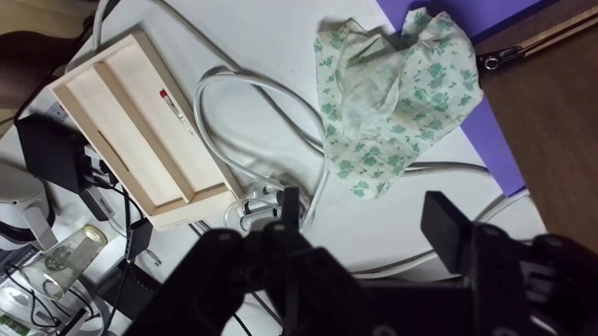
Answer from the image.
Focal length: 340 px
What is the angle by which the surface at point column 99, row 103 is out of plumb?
Approximately 88 degrees
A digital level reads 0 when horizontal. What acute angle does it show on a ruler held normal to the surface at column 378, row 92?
Approximately 79 degrees
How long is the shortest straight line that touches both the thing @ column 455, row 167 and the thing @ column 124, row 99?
Approximately 242 mm
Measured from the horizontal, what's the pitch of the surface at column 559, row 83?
Approximately 67 degrees
